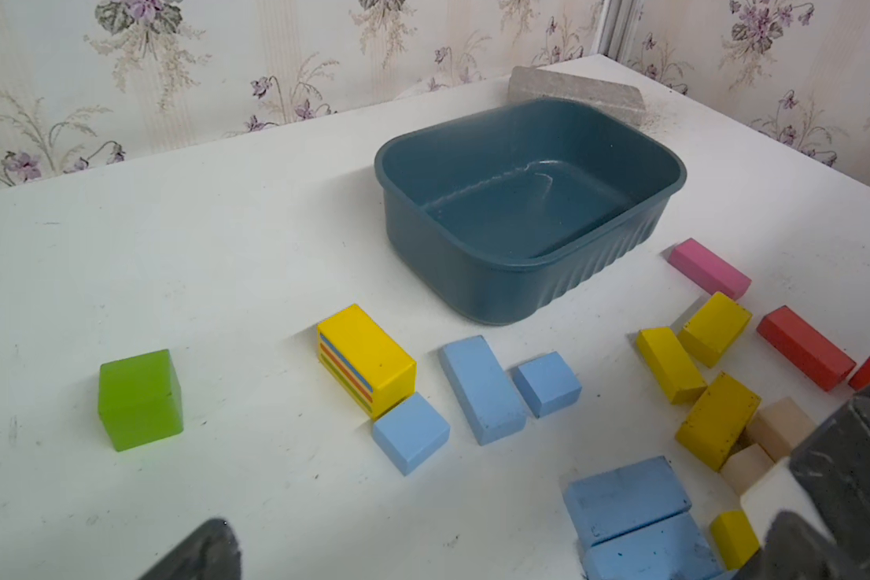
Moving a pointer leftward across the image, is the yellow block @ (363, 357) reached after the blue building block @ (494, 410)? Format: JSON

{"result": "yes"}

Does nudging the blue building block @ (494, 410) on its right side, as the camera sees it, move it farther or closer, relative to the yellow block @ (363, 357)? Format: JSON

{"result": "closer"}

